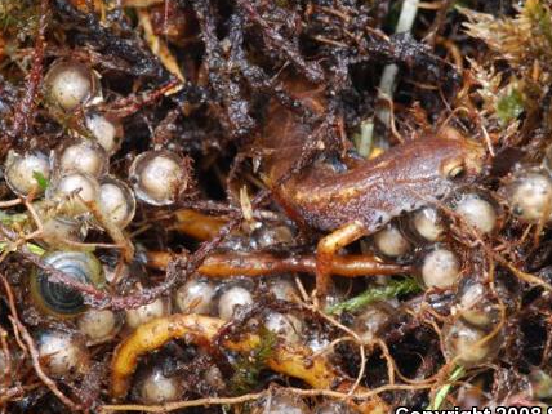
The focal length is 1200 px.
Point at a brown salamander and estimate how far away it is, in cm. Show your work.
Position in the image: (359, 182)
Edge pixels: (268, 185), (480, 169)
Apparent size = √((480 − 268)² + (185 − 169)²) = 213 px
Actual size ≈ 1.6 cm
Depth = focal length × actual size ÷ apparent size = 1200 × 1.6 ÷ 213 = 9.0 cm
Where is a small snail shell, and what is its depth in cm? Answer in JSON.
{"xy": [59, 290], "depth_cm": 8.8}
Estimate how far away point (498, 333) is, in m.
0.085
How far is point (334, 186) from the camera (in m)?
0.093
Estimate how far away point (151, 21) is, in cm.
9.9
